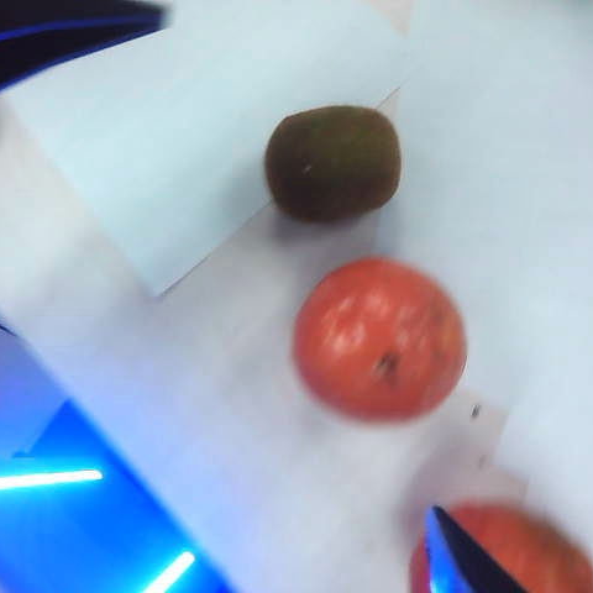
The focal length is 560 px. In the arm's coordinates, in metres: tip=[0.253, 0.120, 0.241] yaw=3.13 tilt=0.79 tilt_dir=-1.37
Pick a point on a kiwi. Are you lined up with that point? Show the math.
Kiwi: at (332, 157)
Spot straight below the gripper: (327, 449)
Gap right in the image ≈ 0.007 m
Gap up in the image ≈ 0.143 m
Image right, in the arm's axes = (cos(yaw), sin(yaw)) = (cos(3.13), sin(3.13)) = (-1.000, 0.012)
Image up, in the arm's axes = (-sin(yaw), cos(yaw)) = (-0.012, -1.000)
Move = gap right × image right + gap up × image up = 0.007 × (-1.000, 0.012) + 0.143 × (-0.012, -1.000) = (-0.009, -0.143) m
Goal = tip + move = (0.253, 0.120) + (-0.009, -0.143) = (0.244, -0.023) m
Distance to move = √((-0.009)² + (-0.143)²) = 0.143 m
Lined up (within 0.02 m)? 0.143 ≥ 0.02, so no
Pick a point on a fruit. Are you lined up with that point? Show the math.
Fruit: at (379, 342)
Spot straight below the gripper: (327, 449)
Gap right in the image ≈ 0.028 m
Gap up in the image ≈ 0.047 m
Image right, in the arm's axes = (cos(yaw), sin(yaw)) = (cos(3.13), sin(3.13)) = (-1.000, 0.012)
Image up, in the arm's axes = (-sin(yaw), cos(yaw)) = (-0.012, -1.000)
Move = gap right × image right + gap up × image up = 0.028 × (-1.000, 0.012) + 0.047 × (-0.012, -1.000) = (-0.029, -0.047) m
Goal = tip + move = (0.253, 0.120) + (-0.029, -0.047) = (0.224, 0.073) m
Distance to move = √((-0.029)² + (-0.047)²) = 0.055 m
Lined up (within 0.02 m)? 0.055 ≥ 0.02, so no
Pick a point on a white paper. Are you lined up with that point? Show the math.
White paper: at (157, 124)
Spot straight below the gripper: (327, 449)
Gap right in the image ≈ -0.108 m
Gap up in the image ≈ 0.198 m
Image right, in the arm's axes = (cos(yaw), sin(yaw)) = (cos(3.13), sin(3.13)) = (-1.000, 0.012)
Image up, in the arm's axes = (-sin(yaw), cos(yaw)) = (-0.012, -1.000)
Move = gap right × image right + gap up × image up = -0.108 × (-1.000, 0.012) + 0.198 × (-0.012, -1.000) = (0.106, -0.199) m
Goal = tip + move = (0.253, 0.120) + (0.106, -0.199) = (0.359, -0.079) m
Distance to move = √(0.106² + (-0.199)²) = 0.225 m
Lined up (within 0.02 m)? 0.225 ≥ 0.02, so no
